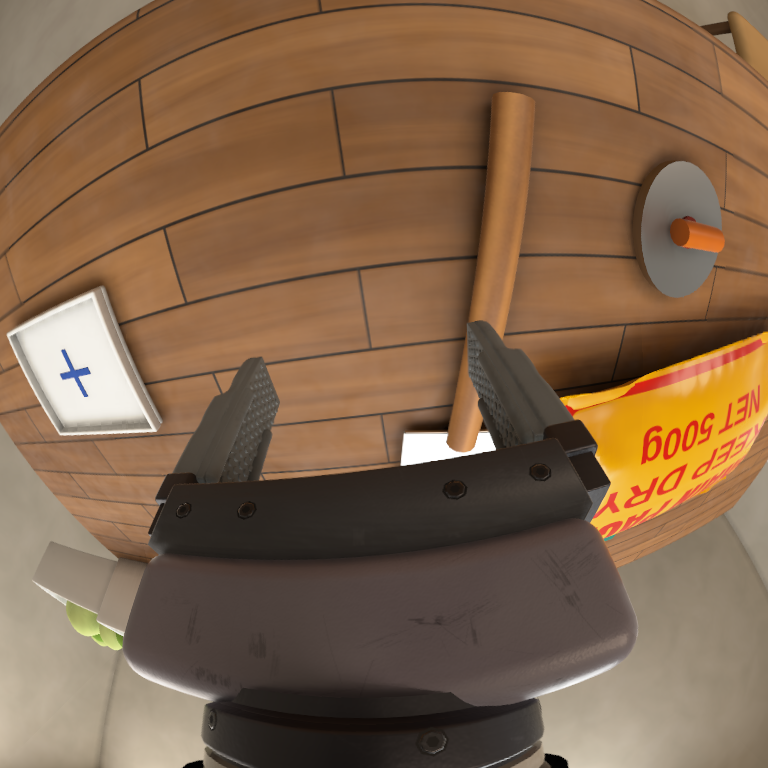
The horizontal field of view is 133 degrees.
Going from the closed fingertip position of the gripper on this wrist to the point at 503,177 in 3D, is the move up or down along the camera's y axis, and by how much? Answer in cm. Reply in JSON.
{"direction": "up", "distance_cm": 10.6}

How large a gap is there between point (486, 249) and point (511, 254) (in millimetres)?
15

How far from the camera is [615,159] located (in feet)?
0.509

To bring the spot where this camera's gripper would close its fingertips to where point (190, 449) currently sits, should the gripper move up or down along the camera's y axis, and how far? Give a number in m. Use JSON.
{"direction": "down", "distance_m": 0.031}

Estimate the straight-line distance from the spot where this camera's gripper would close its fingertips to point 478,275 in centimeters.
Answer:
9.7

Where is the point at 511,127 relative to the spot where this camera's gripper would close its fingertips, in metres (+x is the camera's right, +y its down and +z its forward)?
(0.078, -0.132, -0.019)

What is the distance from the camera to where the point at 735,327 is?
0.752ft

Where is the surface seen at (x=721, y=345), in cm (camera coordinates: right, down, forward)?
(40.1, -4.6, 24.3)

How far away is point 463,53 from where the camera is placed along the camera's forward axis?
0.123 m

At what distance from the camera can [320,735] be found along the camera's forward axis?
2.2cm

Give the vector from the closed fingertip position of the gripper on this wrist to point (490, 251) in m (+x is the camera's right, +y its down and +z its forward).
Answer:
(0.071, -0.069, 0.025)

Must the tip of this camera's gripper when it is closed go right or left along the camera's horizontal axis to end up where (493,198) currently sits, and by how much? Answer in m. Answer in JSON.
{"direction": "right", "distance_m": 0.071}

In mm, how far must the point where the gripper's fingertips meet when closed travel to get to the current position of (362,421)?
128

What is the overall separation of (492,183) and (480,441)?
0.206 m

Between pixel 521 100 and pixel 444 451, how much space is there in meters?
0.269

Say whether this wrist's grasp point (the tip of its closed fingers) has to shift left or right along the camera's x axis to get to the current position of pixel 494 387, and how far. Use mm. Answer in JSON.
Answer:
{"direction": "right", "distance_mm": 44}

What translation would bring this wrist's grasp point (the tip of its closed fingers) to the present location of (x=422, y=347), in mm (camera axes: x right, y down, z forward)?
(36, -17, 84)

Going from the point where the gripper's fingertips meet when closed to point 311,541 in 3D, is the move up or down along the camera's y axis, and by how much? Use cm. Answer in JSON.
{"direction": "down", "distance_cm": 3.8}

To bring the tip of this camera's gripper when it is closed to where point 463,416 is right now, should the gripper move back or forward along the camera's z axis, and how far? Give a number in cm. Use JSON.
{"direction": "forward", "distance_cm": 9.2}

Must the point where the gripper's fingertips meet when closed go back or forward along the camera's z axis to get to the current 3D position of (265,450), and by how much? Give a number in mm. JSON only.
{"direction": "back", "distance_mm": 24}
